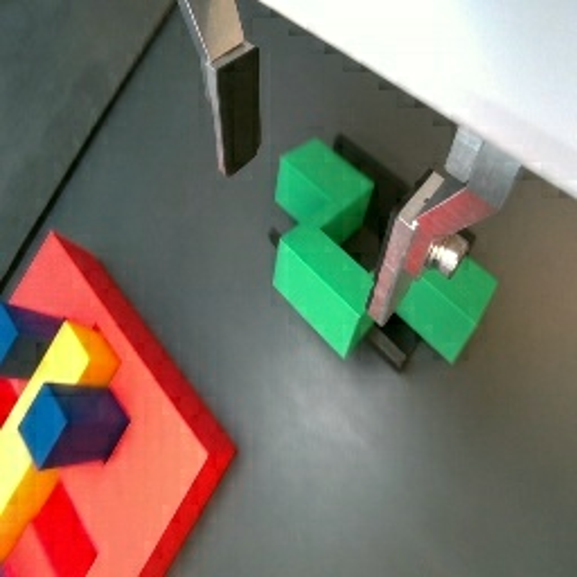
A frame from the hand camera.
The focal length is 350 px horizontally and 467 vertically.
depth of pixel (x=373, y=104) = 0.32 metres
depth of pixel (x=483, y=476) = 0.24 metres
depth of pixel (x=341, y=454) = 0.27 metres
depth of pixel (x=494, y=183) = 0.09 metres
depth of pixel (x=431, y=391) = 0.26 metres
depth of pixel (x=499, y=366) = 0.25 metres
